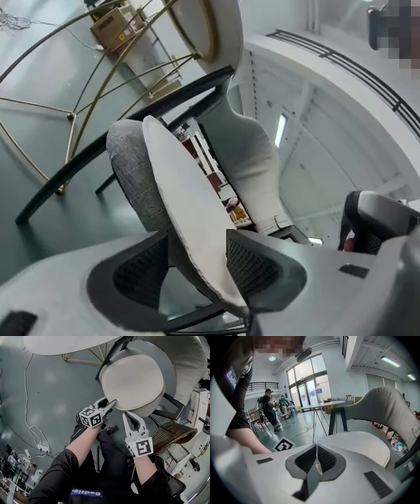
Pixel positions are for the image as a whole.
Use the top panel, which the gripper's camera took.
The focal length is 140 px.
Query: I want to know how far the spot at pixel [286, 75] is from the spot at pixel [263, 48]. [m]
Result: roughly 0.71 m
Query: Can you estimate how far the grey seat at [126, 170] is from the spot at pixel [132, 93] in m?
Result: roughly 2.05 m
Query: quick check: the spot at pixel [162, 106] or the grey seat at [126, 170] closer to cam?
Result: the grey seat at [126, 170]
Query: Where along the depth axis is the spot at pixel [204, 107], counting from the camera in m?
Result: roughly 0.33 m
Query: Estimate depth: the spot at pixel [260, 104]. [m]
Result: roughly 4.00 m
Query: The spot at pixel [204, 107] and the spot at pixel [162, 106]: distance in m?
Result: roughly 0.14 m
